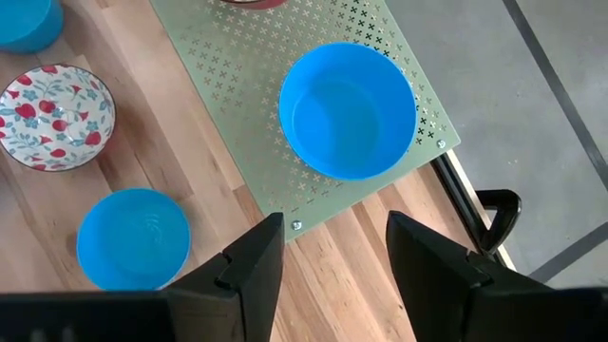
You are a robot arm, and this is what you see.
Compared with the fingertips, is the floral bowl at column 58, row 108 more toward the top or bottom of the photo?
Top
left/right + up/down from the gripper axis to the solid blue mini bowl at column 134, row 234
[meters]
Left: 0.228 m / down: 0.151 m
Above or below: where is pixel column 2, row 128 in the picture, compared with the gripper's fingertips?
Above
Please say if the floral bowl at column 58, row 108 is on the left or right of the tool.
Left
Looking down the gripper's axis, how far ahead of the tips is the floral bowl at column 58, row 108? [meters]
0.280 m
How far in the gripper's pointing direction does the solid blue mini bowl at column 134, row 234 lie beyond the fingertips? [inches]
9.1 in
